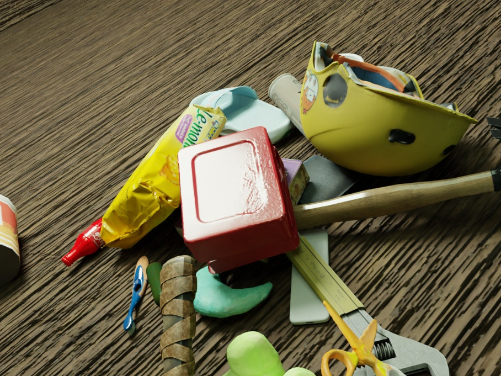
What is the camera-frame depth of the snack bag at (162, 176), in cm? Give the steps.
Edges: (214, 108), (114, 247)
True size across the view ≈ 26.0 cm
Size in the image = √((214 - 114)² + (247 - 108)²) = 171 px
Focal length ≈ 510 px
Depth = focal length · true size / size in the image = 510 · 26.0 / 171 = 77.5 cm
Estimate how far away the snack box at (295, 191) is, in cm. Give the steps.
Edges: (180, 235), (302, 163)
True size across the view ≈ 19.9 cm
Size in the image = √((302 - 180)² + (235 - 163)²) = 142 px
Depth = focal length · true size / size in the image = 510 · 19.9 / 142 = 71.5 cm
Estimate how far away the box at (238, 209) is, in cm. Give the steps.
Edges: (216, 138), (250, 263)
True size across the view ≈ 16.1 cm
Size in the image = √((250 - 216)² + (263 - 138)²) = 130 px
Depth = focal length · true size / size in the image = 510 · 16.1 / 130 = 63.2 cm
